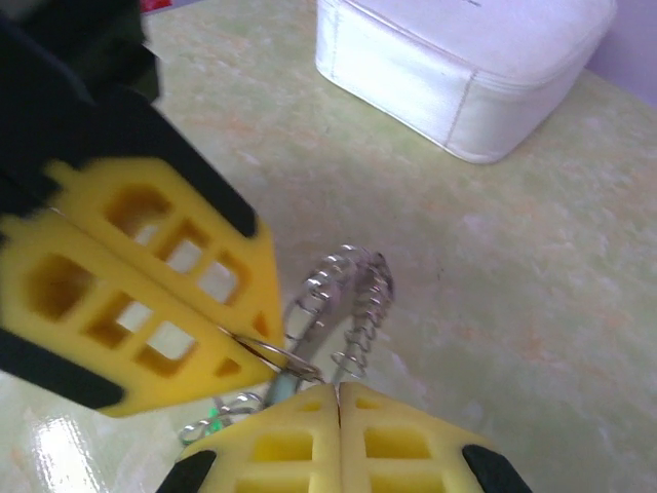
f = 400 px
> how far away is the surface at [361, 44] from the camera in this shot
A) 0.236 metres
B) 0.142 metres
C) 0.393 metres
C
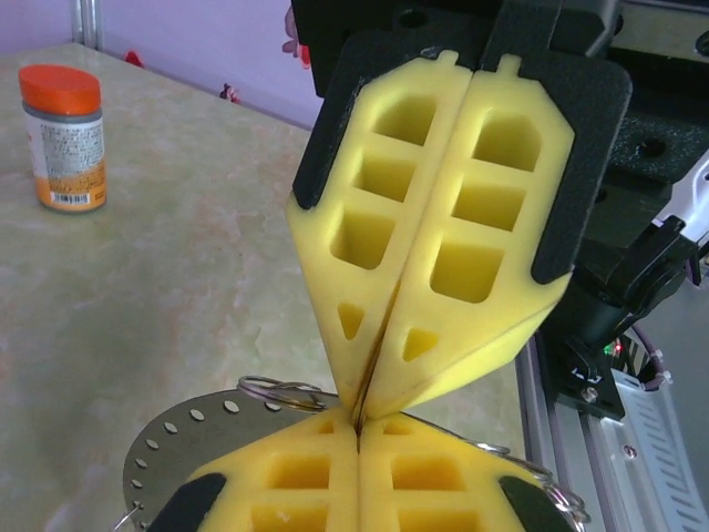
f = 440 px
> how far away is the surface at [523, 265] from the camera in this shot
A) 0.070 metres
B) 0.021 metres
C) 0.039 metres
A
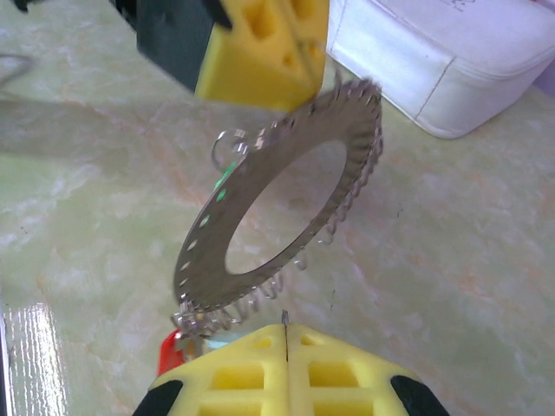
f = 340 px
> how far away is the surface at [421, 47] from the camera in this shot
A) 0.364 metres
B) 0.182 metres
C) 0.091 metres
A
